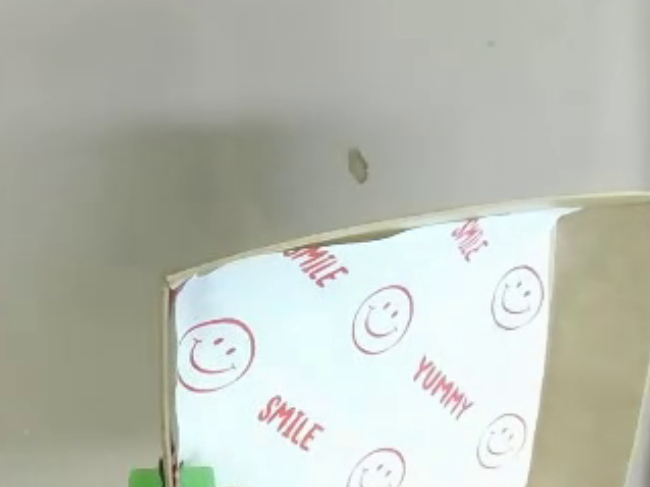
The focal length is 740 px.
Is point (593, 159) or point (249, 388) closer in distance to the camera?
point (249, 388)

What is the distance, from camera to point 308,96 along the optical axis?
362 mm

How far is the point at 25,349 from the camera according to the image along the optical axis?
337 millimetres

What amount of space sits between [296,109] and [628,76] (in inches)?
8.32

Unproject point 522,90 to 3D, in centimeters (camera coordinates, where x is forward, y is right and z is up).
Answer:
(39.9, 11.2, 8.5)

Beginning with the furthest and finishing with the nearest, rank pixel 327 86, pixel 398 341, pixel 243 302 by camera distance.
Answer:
pixel 327 86 > pixel 398 341 > pixel 243 302

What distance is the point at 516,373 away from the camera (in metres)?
0.210

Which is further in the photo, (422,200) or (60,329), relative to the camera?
(422,200)

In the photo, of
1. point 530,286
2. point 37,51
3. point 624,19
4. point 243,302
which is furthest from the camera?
point 624,19

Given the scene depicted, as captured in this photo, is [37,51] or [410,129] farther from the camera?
[410,129]

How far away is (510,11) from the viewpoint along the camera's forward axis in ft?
1.278

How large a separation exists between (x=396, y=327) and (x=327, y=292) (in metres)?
0.024

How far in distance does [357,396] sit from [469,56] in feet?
0.847

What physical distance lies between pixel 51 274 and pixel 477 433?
22.1 cm

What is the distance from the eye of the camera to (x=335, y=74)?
364 mm

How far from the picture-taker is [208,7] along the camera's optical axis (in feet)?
1.115

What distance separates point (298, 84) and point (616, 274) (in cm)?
20.5

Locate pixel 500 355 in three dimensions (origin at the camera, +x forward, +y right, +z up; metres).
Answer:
(0.204, 0.050, -0.031)

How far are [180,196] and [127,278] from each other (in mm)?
47

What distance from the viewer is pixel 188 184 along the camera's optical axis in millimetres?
350

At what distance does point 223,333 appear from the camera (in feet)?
0.501

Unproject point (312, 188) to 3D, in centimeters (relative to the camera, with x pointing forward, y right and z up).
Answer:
(37.0, -0.6, 2.8)

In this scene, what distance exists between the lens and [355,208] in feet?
1.242
